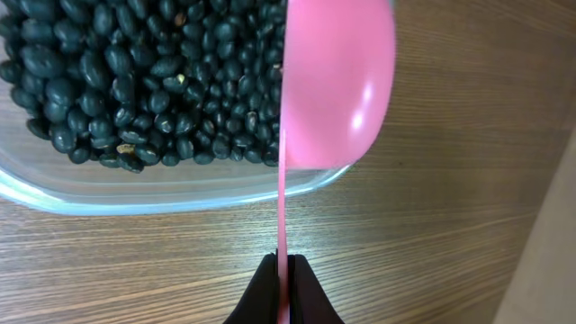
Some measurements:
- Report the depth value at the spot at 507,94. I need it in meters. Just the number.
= 0.302
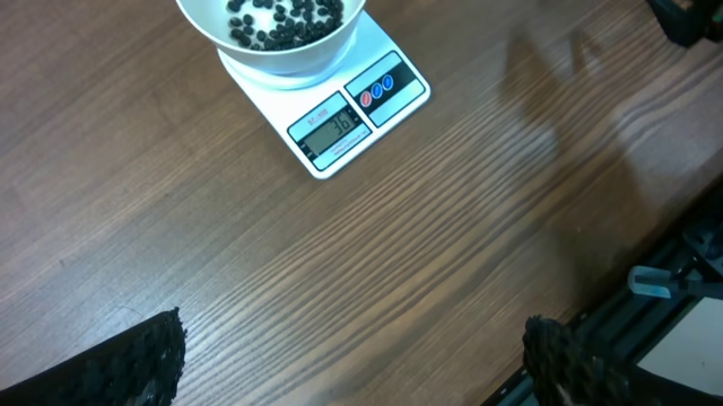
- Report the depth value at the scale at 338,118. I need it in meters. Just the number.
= 0.363
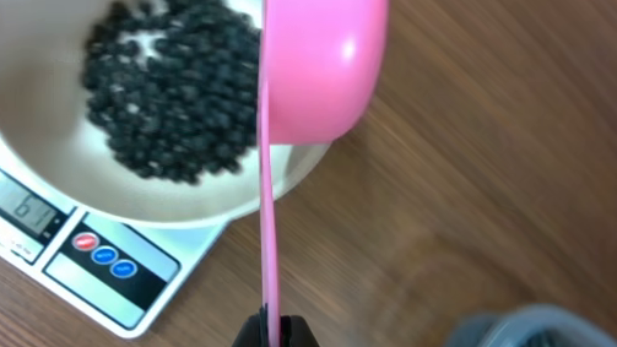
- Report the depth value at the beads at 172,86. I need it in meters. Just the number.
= 0.228
